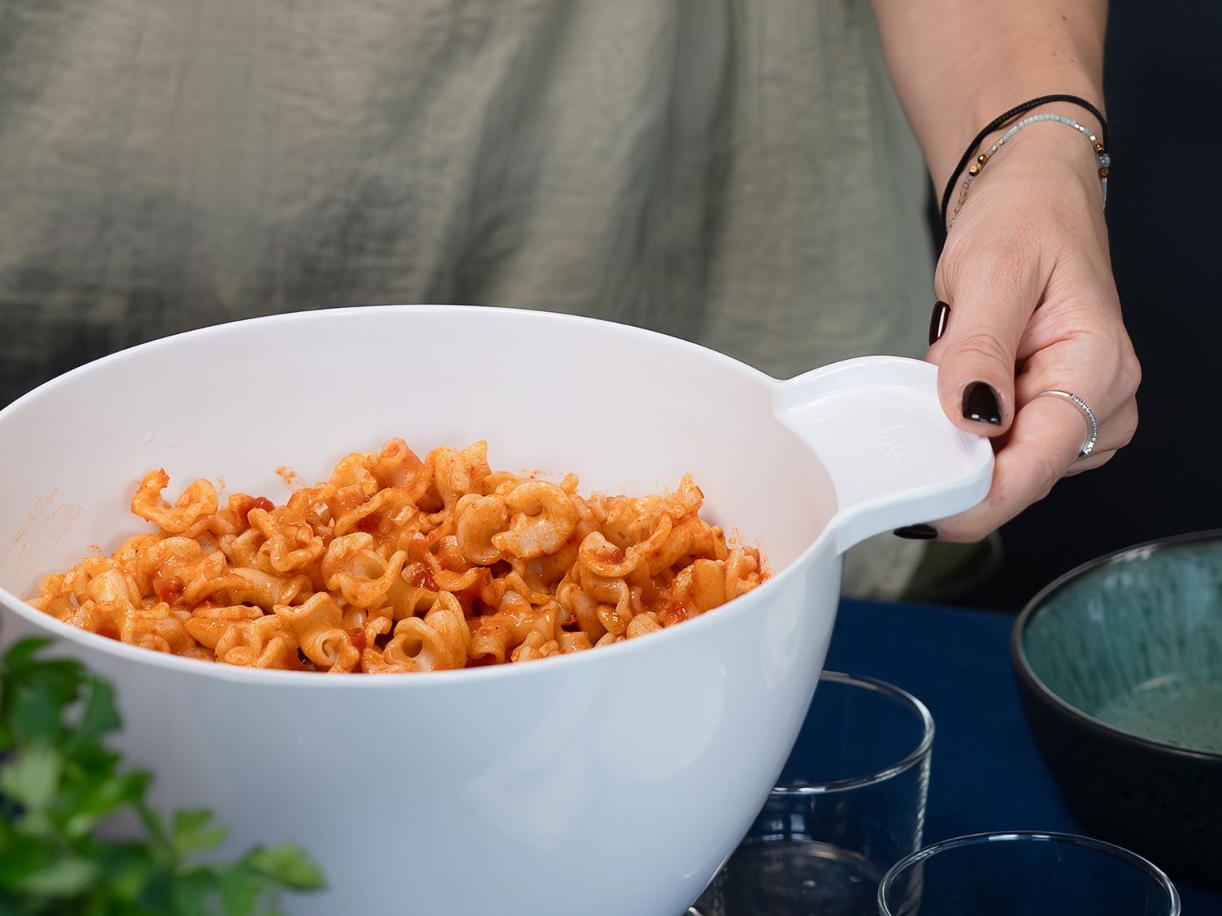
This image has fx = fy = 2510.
What depth does the camera see the silver bracelet seen at (1011, 134) at?
[A] 285.9cm
[B] 153.4cm
[C] 82.4cm
[D] 532.6cm
[C] 82.4cm
Tell me how long the cooked pasta seen at (402, 569) is, end to end.
[A] 20.5cm
[B] 32.7cm
[C] 52.3cm
[D] 12.8cm
[A] 20.5cm
How far is the silver bracelet seen at (1011, 134) to the black cord bracelet seen at (1000, 124)?
0.8cm
Which is nearer in depth, the black cord bracelet seen at (1000, 124) or the cooked pasta seen at (402, 569)?
[A] the black cord bracelet
[B] the cooked pasta
[B] the cooked pasta
